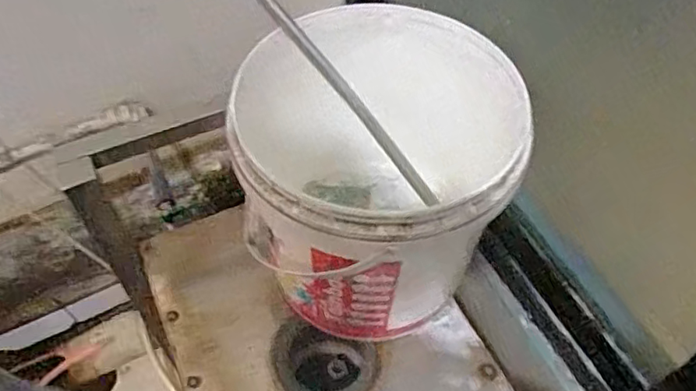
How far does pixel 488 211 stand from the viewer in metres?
0.54

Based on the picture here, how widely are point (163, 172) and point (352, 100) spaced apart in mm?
647

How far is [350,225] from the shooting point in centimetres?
51.9

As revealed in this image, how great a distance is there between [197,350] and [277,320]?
108 mm

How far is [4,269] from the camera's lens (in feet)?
4.06

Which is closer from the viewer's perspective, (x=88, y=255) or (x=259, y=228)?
(x=259, y=228)

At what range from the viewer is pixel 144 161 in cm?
119.2

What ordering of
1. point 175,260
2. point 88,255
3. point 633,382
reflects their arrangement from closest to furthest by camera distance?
point 633,382, point 175,260, point 88,255

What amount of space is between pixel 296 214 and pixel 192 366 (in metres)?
0.33

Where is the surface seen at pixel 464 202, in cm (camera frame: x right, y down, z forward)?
(10.2, 0.6, 51.6)

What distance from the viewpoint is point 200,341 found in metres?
0.77

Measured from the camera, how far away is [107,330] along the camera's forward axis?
1478 millimetres

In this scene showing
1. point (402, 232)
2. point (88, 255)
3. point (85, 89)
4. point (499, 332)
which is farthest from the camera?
point (88, 255)

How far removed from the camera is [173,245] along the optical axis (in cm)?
85.4

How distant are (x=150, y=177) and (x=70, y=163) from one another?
165 millimetres

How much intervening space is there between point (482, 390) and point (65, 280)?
40.99 inches

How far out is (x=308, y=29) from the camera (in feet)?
2.30

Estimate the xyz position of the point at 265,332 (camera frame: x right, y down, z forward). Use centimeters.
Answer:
(-10.8, 17.8, 76.5)

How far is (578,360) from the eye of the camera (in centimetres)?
73.1

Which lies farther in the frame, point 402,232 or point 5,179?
point 5,179

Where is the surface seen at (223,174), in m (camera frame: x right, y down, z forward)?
(-0.278, -0.046, 1.304)

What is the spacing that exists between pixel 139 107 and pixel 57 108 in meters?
0.14

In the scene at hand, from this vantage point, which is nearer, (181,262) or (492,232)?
(492,232)
